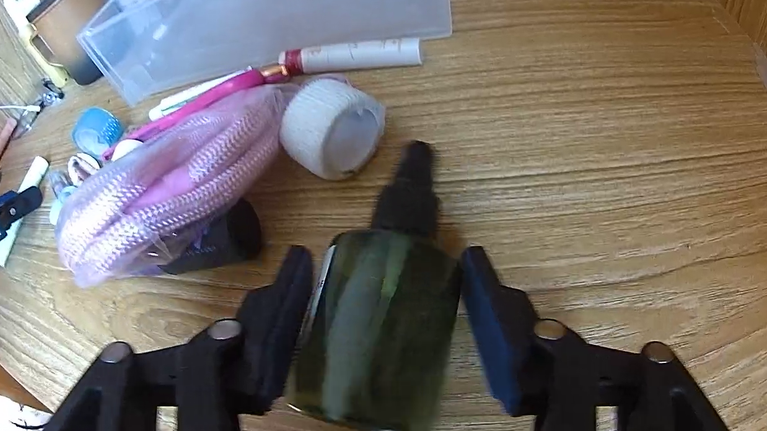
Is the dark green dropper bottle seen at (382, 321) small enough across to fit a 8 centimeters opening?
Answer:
yes
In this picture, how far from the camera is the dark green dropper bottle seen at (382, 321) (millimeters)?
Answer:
roughly 86 millimeters
